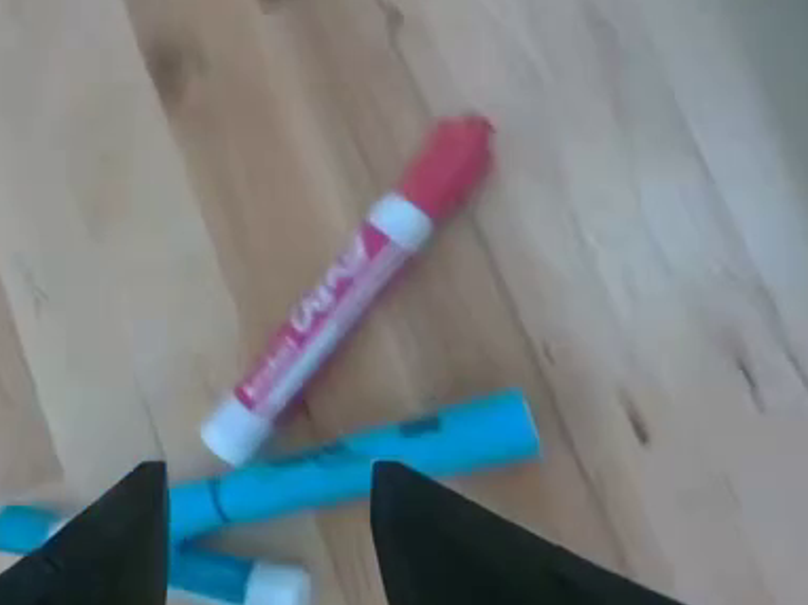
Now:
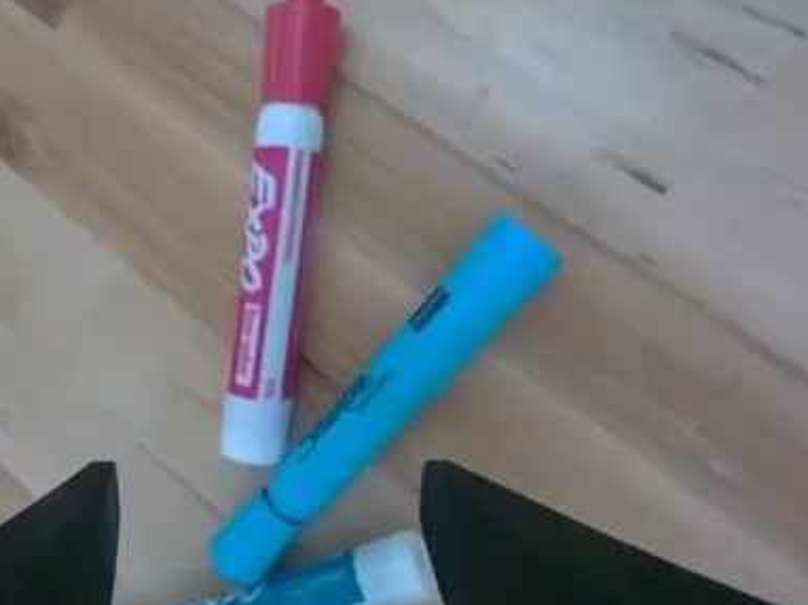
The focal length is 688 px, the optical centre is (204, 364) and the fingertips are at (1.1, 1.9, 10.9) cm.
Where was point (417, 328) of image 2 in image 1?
[404, 435]
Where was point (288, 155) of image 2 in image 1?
[388, 245]
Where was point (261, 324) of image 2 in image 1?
[288, 359]
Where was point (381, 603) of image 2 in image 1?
out of view
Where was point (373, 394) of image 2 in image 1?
[341, 462]
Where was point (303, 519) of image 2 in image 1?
[233, 519]
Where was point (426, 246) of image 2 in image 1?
[448, 372]
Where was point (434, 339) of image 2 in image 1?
[411, 451]
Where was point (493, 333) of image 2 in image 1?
[457, 471]
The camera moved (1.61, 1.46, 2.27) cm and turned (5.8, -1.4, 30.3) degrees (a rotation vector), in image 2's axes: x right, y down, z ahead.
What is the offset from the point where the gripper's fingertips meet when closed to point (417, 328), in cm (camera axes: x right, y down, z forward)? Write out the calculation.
Same point in image 1: (404, 435)
Lens distortion: small
With the camera's turn undone = (404, 435) rotated by (-5.8, 1.4, -30.3) degrees = (450, 386)
Disparity in y = 386 - 328 = 58 px
Pixels from centre = 386 - 364 = 22 px
Depth = (focal length * move down - pixels from centre * move ahead) / disparity = (688 * 1.46 - 22 * 2.27) / 58 = (1004.48 - 49.94) / 58 = 954.54 / 58 = 16.5 cm
Right of the camera = (x - centre x) * depth / focal length = (417 - 204) * 16.5 / 688 = 5.1 cm
Down from the camera = (y - centre y) * depth / focal length = (328 - 364) * 16.5 / 688 = -0.9 cm
From the fingertips = (right, down, depth) - fingertips = (5.1, -0.9, 16.5) - (1.1, 1.9, 10.9) = (4.0, -2.8, 5.6) cm
Between the fingers? no
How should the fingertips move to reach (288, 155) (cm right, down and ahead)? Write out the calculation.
Same point in image 1: (388, 245)
Lens distortion: small
With the camera's turn undone = (388, 245) rotated by (-5.8, 1.4, -30.3) degrees = (335, 233)
Disparity in y = 233 - 155 = 78 px
Pixels from centre = 233 - 364 = -131 px
Depth = (focal length * move down - pixels from centre * move ahead) / disparity = (688 * 1.46 - (-131) * 2.27) / 78 = (1004.48 - (-297.37)) / 78 = 1301.85 / 78 = 16.7 cm
Right of the camera = (x - centre x) * depth / focal length = (288 - 204) * 16.7 / 688 = 2.0 cm
Down from the camera = (y - centre y) * depth / focal length = (155 - 364) * 16.7 / 688 = -5.1 cm
From the fingertips = (right, down, depth) - fingertips = (2.0, -5.1, 16.7) - (1.1, 1.9, 10.9) = (0.9, -7.0, 5.8) cm
Between the fingers? no
